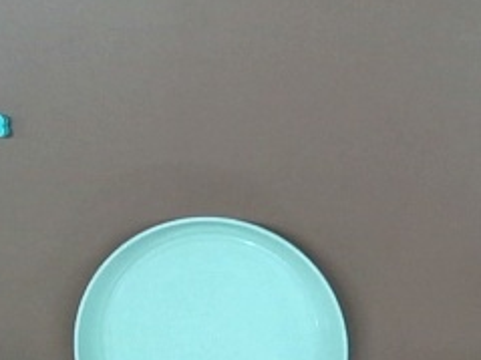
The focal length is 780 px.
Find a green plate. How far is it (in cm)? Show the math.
Location: (212, 334)
Edges: (75, 347), (347, 347)
Size in pixels = 347 − 75 = 272 px
Actual size ≈ 19.7 cm
Depth = focal length × actual size / size in pixels = 780 × 19.7 / 272 = 56.5 cm
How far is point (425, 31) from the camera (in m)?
0.53
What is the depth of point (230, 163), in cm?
55.8
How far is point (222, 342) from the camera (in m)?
0.58
